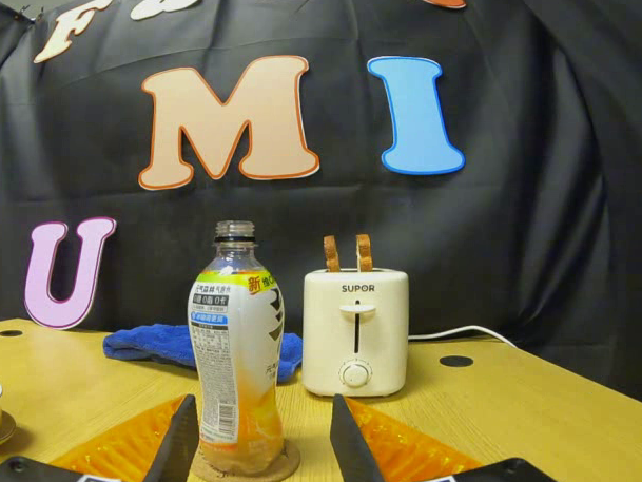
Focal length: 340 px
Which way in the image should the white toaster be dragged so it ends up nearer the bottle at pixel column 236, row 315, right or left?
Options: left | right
left
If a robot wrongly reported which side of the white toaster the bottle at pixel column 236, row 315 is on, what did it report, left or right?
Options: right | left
right
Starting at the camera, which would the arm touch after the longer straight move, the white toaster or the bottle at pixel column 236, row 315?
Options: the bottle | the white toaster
the white toaster
